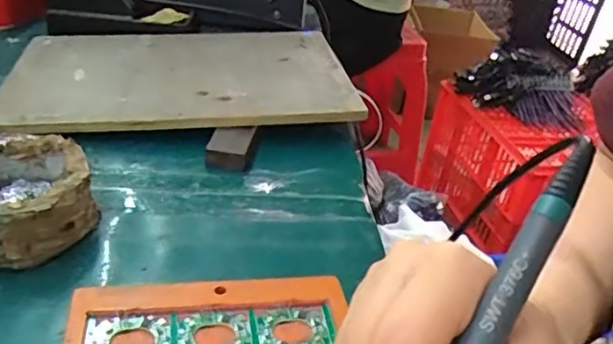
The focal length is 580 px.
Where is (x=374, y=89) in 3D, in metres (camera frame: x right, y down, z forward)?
(0.184, -0.223, 1.580)

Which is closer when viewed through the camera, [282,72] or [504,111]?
[282,72]

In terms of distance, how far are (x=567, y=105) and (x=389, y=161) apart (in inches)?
19.95

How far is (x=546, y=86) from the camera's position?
135.7 cm

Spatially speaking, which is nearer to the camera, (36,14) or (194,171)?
(194,171)

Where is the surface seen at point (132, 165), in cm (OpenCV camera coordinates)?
(-12.8, -0.5, 42.0)

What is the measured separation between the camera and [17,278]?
0.311 metres

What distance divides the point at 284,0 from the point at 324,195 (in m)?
0.349

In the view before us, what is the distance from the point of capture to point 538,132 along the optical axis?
1318 mm

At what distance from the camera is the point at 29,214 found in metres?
0.303

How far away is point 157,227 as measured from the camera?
0.366 m

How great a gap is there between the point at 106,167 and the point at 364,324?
279 millimetres

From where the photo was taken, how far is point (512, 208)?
122.8 cm

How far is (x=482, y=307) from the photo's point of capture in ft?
0.632

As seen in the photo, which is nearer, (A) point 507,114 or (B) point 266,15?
(B) point 266,15

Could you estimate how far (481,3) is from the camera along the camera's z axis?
2.712 meters

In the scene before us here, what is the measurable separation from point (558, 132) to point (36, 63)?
3.763 ft

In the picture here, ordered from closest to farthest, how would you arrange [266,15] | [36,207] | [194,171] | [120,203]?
[36,207]
[120,203]
[194,171]
[266,15]

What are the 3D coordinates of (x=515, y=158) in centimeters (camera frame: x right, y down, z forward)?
(45.9, -3.0, 129.0)

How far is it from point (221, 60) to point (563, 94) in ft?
3.423

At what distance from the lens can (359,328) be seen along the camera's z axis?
0.200m

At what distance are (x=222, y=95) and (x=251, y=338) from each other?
257 millimetres

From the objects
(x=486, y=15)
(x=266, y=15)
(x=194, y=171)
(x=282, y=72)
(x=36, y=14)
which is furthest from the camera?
(x=486, y=15)
